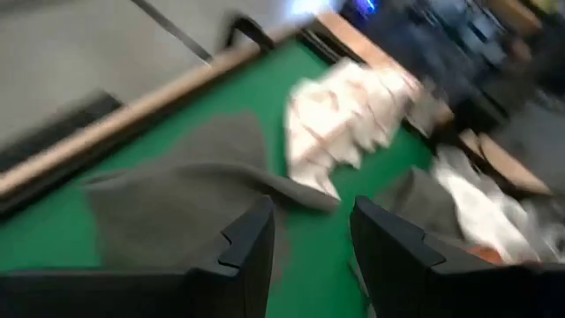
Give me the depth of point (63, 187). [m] 0.314
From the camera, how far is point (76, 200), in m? 0.313
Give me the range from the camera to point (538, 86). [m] 0.469
